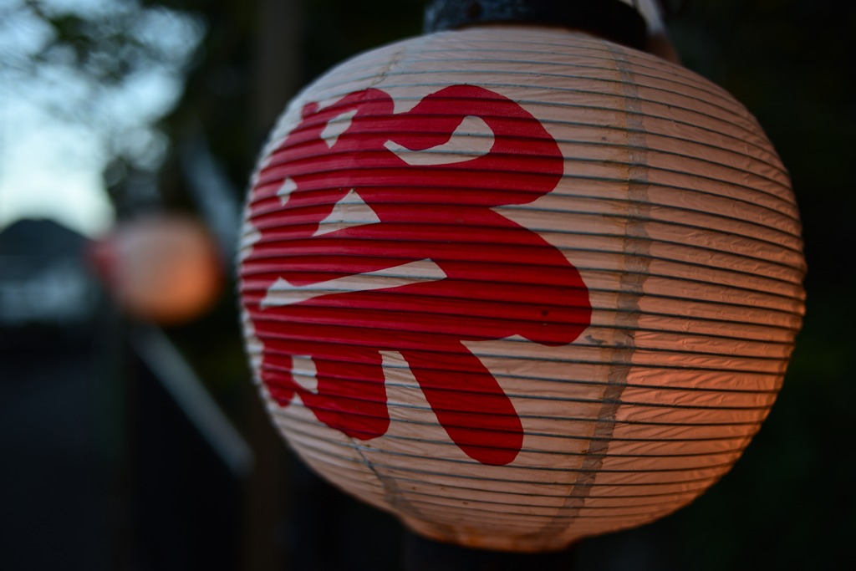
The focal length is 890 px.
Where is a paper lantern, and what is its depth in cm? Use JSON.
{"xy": [519, 282], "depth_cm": 39.0}
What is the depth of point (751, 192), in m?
0.428
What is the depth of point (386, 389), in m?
0.413
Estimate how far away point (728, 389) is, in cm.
42.2
